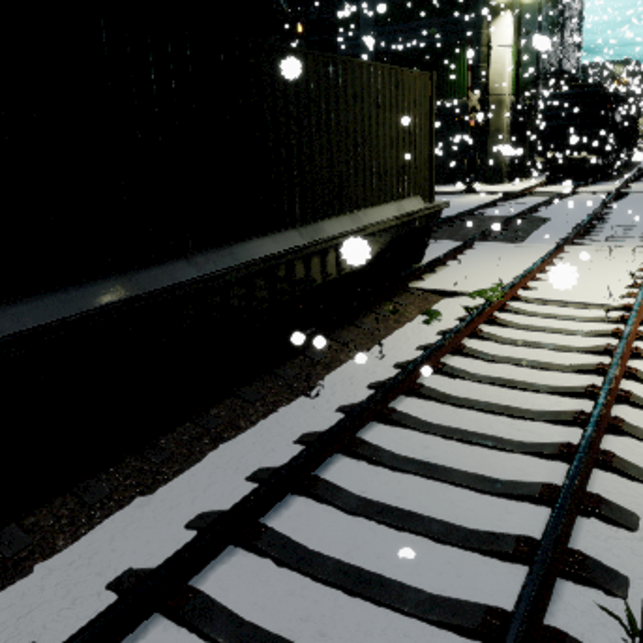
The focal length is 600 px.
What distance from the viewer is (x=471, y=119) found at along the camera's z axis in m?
30.2

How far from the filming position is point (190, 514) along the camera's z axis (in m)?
4.91

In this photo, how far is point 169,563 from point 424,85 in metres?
10.7

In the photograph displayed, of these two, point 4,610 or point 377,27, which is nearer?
point 4,610

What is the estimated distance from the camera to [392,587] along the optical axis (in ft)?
13.1

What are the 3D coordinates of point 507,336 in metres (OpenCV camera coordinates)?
(2.73, 0.21, 8.89)

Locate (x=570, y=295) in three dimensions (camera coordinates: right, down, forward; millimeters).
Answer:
(4444, -483, 10765)

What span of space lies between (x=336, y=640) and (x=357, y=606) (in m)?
0.30

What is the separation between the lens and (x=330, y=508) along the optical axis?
16.0 ft

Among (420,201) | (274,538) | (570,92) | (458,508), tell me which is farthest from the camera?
(570,92)

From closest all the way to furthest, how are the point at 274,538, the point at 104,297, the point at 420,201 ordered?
the point at 274,538 < the point at 104,297 < the point at 420,201

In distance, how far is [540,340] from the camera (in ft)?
28.4

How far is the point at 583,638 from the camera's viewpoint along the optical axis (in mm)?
3567

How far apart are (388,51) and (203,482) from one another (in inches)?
1407

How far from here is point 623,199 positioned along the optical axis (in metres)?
25.3

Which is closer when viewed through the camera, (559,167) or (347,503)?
(347,503)

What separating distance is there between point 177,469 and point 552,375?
4.57 m

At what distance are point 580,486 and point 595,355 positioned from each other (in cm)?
360

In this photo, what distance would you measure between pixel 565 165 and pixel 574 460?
32034 millimetres

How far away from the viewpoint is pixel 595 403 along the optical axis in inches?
235

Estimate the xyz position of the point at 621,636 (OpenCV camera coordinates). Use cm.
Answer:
(177, 185, 360)

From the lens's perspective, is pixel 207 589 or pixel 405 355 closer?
pixel 207 589

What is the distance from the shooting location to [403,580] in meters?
4.12
